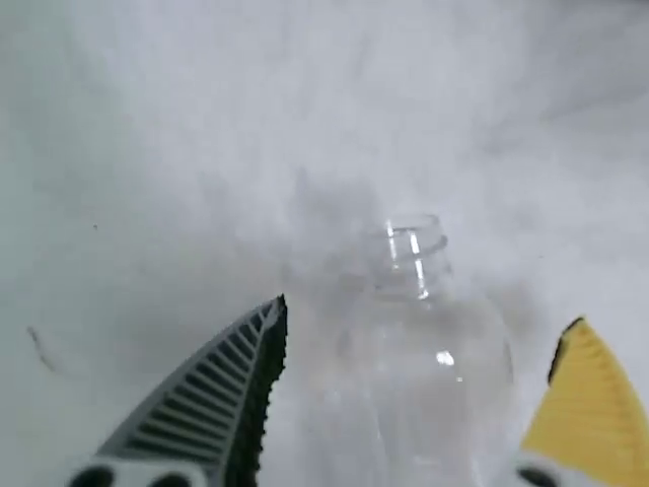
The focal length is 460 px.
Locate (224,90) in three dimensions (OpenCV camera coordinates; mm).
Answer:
(-29, -44, 130)

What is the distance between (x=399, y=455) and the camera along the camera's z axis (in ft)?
0.460

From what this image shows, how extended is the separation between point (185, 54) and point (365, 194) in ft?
0.212

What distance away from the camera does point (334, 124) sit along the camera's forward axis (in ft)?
0.421

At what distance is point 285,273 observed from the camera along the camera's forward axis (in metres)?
0.139

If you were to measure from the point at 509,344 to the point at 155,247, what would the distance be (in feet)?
0.363

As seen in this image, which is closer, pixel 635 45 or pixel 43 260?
pixel 635 45

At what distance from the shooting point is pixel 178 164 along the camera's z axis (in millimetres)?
136

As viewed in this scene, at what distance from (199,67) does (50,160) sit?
56mm

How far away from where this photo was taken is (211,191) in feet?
0.449

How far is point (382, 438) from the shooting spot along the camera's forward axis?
0.140m

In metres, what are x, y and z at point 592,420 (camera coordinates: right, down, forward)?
(0.050, 0.033, 0.087)

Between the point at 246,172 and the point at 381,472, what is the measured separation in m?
0.100

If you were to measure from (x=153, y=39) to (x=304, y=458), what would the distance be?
0.445ft

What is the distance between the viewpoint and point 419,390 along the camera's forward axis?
13.6 centimetres

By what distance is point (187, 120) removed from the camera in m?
0.133

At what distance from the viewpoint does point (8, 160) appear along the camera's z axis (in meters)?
0.143

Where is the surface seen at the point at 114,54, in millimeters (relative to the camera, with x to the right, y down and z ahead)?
(-61, -55, 132)
